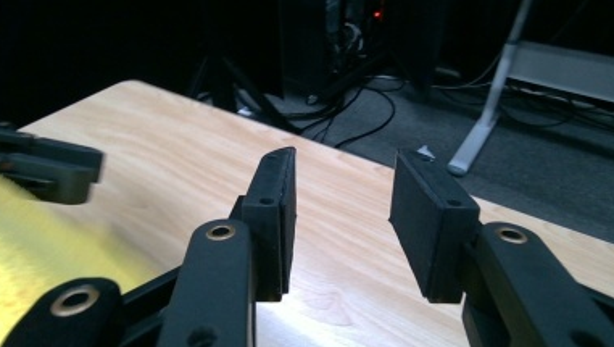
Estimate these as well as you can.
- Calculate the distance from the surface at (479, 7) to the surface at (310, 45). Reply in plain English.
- I'd say 0.84 m.
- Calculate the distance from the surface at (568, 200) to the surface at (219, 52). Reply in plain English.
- I'd say 1.36 m.
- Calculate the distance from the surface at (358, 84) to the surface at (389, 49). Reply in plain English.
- I'd say 0.24 m.
